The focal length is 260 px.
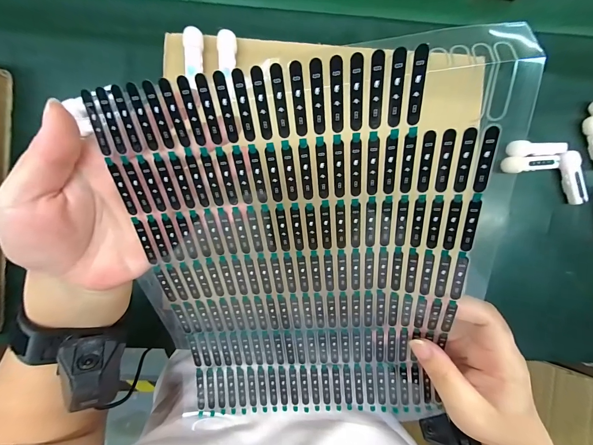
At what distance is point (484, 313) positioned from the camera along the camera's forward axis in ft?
0.563

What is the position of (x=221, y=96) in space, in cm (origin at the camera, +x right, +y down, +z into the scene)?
(-3.6, -6.1, 12.7)

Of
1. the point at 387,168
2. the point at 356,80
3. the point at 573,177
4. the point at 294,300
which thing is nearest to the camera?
the point at 356,80

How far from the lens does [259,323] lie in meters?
0.209

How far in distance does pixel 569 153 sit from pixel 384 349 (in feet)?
1.076

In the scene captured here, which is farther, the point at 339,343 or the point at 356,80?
the point at 339,343

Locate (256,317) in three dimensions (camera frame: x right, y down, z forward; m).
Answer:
(-0.031, 0.075, 0.206)

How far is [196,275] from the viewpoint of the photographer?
186 mm

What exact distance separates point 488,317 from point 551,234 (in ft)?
0.862

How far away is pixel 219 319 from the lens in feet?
0.687

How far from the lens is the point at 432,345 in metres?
0.194

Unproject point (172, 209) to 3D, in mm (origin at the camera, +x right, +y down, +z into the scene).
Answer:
(-77, -8, 162)

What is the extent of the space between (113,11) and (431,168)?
0.365 m

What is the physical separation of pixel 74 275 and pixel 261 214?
0.125 m

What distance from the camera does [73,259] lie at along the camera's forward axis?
160 millimetres

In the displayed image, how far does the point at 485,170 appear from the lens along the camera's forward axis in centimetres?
13.3

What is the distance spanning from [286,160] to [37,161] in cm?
12.5

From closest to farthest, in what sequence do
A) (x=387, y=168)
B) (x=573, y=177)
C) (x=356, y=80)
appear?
1. (x=356, y=80)
2. (x=387, y=168)
3. (x=573, y=177)

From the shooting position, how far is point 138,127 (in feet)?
0.452

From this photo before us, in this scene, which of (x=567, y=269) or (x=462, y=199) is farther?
(x=567, y=269)

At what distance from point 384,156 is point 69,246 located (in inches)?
7.32

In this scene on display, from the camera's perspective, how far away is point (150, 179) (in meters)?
0.152

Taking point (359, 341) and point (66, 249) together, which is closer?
point (66, 249)
